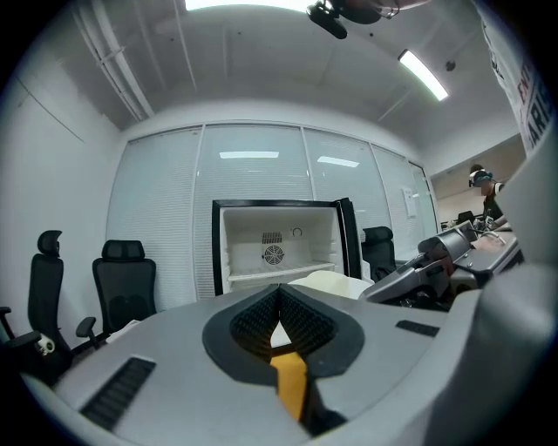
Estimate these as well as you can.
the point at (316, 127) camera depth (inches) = 55
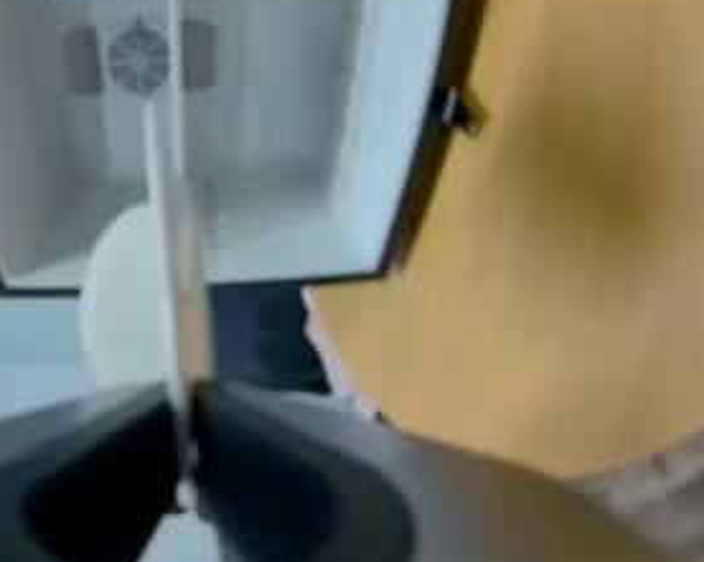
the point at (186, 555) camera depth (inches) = 64
